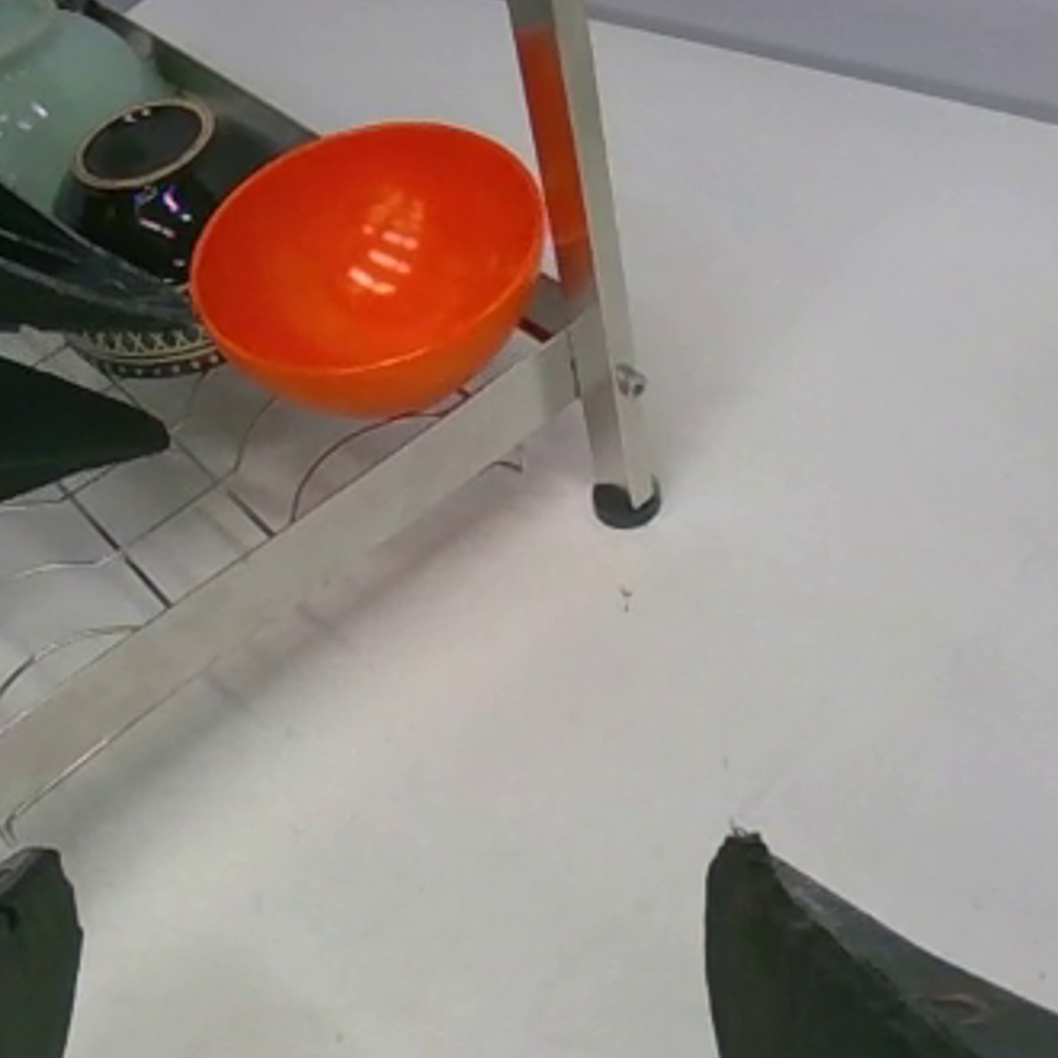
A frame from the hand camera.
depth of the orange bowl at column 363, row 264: 43.5 centimetres.
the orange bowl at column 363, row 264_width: 10.3 centimetres.
